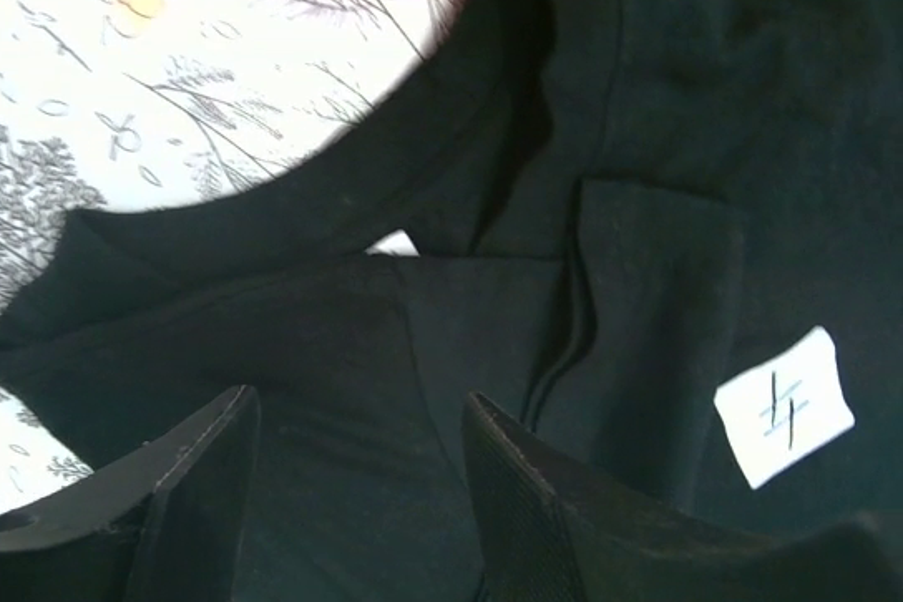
Operator: Gripper shoves the white square tag at <780, 410> sideways, camera view: which way does it go, left or right?
Robot: Right
Operator: Seen from the wrist camera, if the gripper carried a box over to the white square tag at <780, 410>, which way would the gripper move, left or right?
Robot: Right
